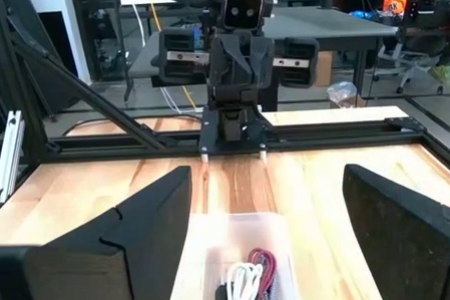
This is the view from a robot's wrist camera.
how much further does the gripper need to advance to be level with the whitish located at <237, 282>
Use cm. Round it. around 13 cm
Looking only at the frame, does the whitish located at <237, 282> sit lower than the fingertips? yes
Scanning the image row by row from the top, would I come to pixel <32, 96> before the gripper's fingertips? yes
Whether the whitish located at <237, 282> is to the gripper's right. no
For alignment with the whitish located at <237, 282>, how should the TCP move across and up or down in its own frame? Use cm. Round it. left 1 cm; down 19 cm
